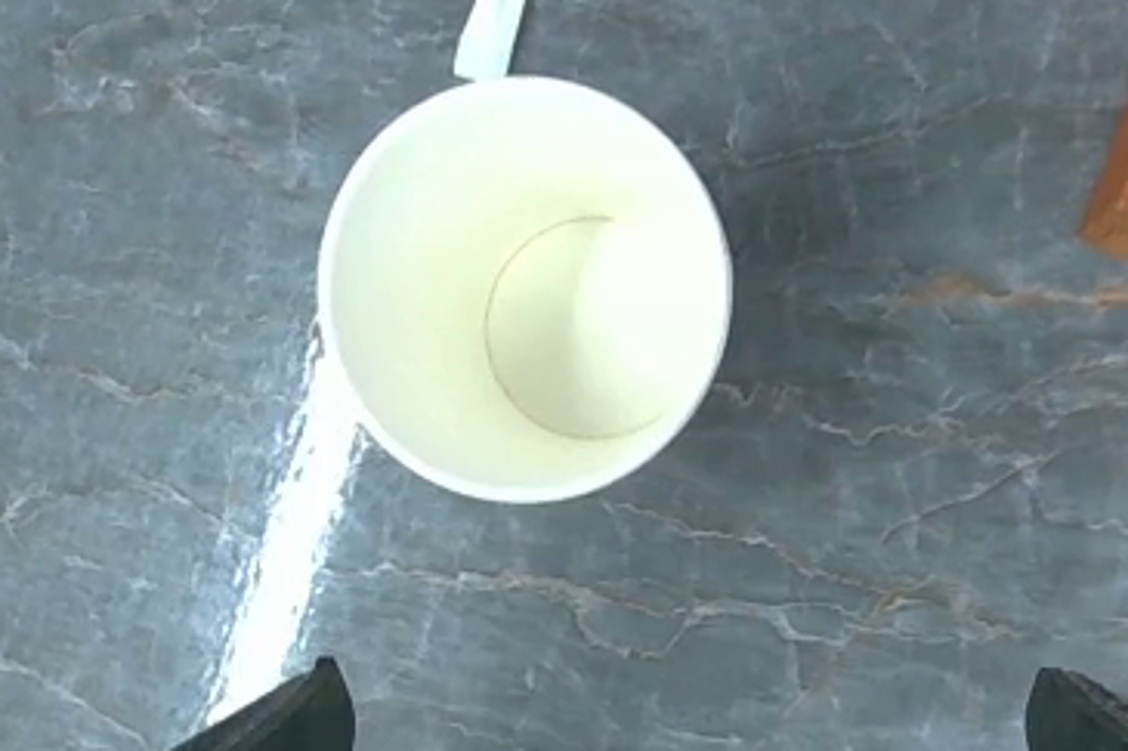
### For my lab report, what is the width of the kraft cup at (520, 251)?
approx. 8.8cm

### Quick one: depth of the kraft cup at (520, 251)?
approx. 34.0cm

